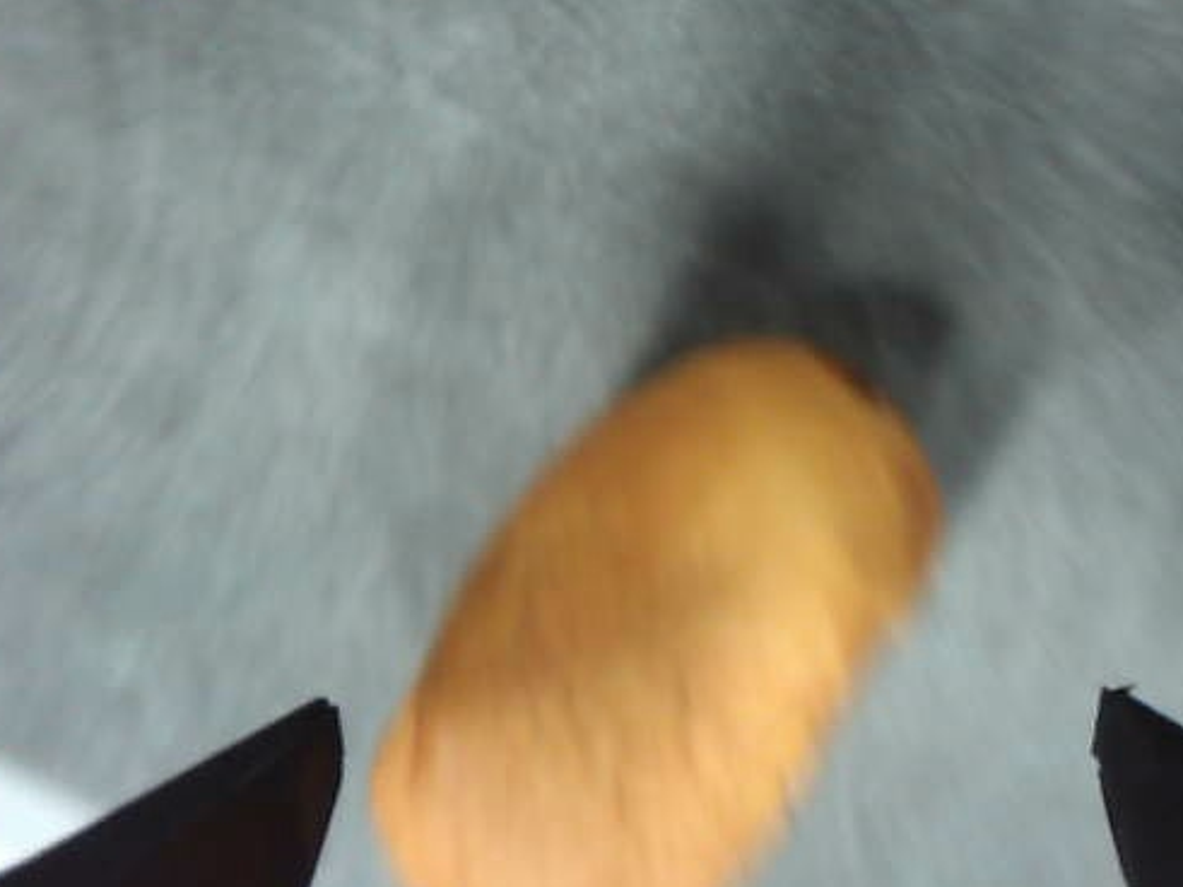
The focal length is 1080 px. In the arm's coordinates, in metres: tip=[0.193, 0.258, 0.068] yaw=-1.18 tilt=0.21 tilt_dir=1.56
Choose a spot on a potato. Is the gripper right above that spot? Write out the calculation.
Potato: pixel (663, 647)
Where the gripper would land: (727, 729)
Gap right in the picture: about -0.007 m
Gap up in the picture: about 0.009 m
Picture right, in the arm's axes = (cos(yaw), sin(yaw)) = (cos(-1.18), sin(-1.18)) = (0.381, -0.925)
Picture up, in the arm's axes = (-sin(yaw), cos(yaw)) = (0.925, 0.381)
Move = gap right * picture right + gap up * picture up = -0.007 * (0.381, -0.925) + 0.009 * (0.925, 0.381) = (0.006, 0.010) m
Goal = tip + move = (0.193, 0.258) + (0.006, 0.010) = (0.199, 0.268) m
Length of the move = sqrt(0.006^2 + 0.010^2) = 0.012 m
Lined up (within 0.02 m)? 0.012 < 0.02, so yes
